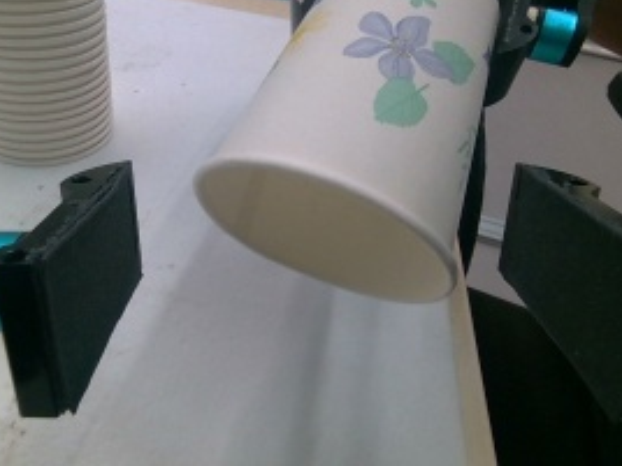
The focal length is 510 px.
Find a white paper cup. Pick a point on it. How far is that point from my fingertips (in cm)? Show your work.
Where the fingertips would meet: at (319, 220), depth: about 11.4 cm
White paper cup: at (333, 179), depth: about 9.5 cm
Ahead = object depth - fingertip depth = 9.5 - 11.4 = -1.9 cm
Right of the fingertips: about 0.1 cm
Down from the fingertips: about -0.9 cm
Straight-line distance = sqrt(ahead^2 + right^2 + down^2) = sqrt((-1.9)^2 + 0.1^2 + (-0.9)^2) = 2.1 cm
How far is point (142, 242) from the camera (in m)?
0.226
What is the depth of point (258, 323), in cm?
19.9
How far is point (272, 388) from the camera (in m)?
0.178
